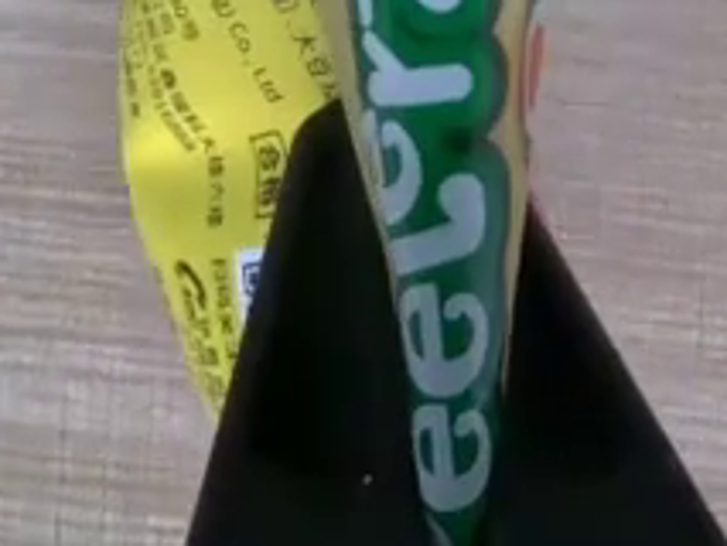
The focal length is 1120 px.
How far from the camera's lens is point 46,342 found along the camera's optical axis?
232 mm

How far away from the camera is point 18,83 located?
228 mm

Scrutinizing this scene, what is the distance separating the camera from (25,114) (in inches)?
9.01

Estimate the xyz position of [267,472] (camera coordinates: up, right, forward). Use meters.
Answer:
(-0.014, -0.007, 0.080)

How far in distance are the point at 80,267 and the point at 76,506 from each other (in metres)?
0.050

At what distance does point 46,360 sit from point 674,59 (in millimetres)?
142

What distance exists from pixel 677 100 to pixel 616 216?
0.026 m

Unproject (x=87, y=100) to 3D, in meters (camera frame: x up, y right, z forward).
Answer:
(0.036, -0.058, 0.228)

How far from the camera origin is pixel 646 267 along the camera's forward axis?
0.231m

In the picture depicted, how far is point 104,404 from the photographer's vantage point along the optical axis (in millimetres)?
233

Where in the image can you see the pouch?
(397, 63)

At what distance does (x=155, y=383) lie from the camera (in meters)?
0.232

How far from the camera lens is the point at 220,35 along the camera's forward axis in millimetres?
116

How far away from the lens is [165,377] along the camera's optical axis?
0.232 meters
